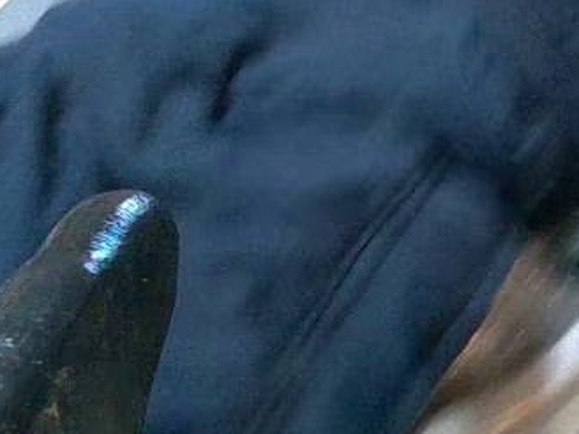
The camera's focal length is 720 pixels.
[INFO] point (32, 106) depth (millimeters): 290
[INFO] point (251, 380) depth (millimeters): 203
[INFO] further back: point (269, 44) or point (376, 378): point (269, 44)
